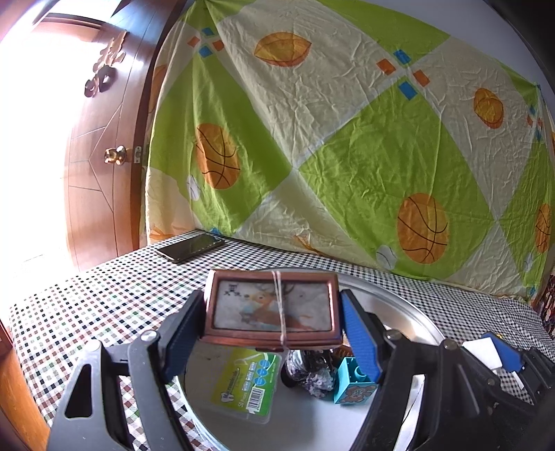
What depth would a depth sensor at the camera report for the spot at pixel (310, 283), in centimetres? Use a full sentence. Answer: The spot at pixel (310, 283) is at a depth of 11.1cm.
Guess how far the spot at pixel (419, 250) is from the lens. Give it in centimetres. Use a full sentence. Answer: Looking through the camera, the spot at pixel (419, 250) is about 40.6cm away.
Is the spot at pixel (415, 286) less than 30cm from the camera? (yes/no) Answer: No.
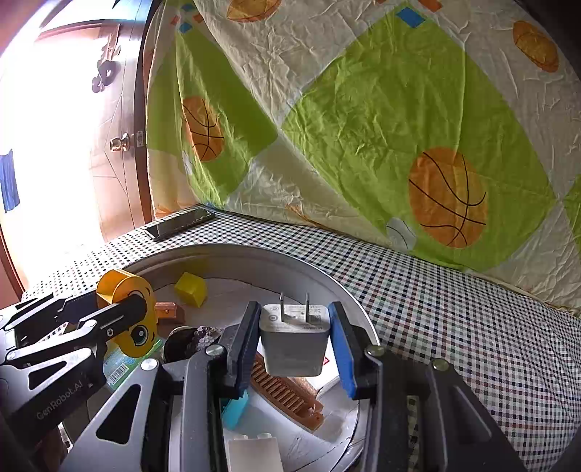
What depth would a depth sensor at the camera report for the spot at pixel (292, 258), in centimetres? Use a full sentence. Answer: The spot at pixel (292, 258) is at a depth of 23.3cm.
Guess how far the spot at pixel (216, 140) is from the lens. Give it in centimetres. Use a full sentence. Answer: Looking through the camera, the spot at pixel (216, 140) is about 42.9cm away.
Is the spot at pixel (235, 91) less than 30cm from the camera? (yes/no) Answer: No.
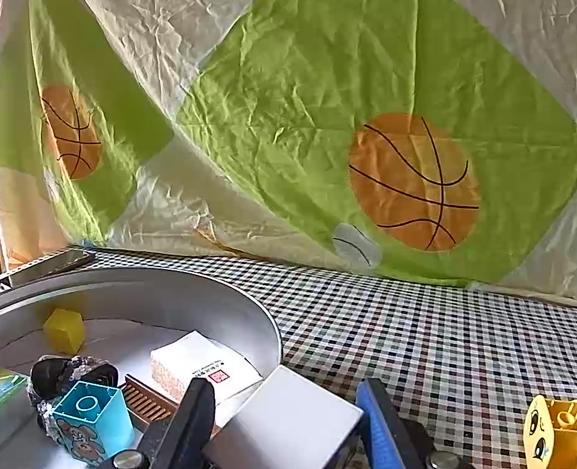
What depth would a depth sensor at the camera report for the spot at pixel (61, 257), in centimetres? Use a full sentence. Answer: The spot at pixel (61, 257) is at a depth of 53.8cm.
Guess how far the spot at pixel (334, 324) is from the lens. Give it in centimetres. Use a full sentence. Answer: Looking through the camera, the spot at pixel (334, 324) is about 36.6cm away.
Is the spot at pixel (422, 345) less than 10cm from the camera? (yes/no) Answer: No.
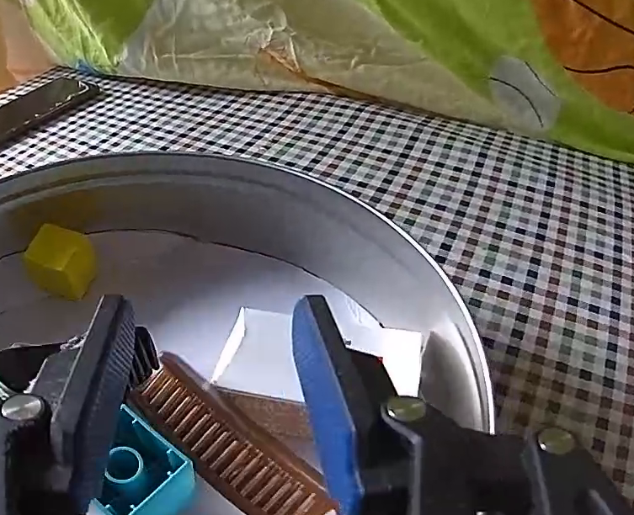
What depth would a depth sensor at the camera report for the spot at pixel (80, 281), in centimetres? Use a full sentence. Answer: The spot at pixel (80, 281) is at a depth of 24.6cm.
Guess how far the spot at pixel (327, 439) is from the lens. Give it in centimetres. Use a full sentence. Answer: Looking through the camera, the spot at pixel (327, 439) is about 9.1cm away.
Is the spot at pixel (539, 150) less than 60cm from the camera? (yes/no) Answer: Yes.
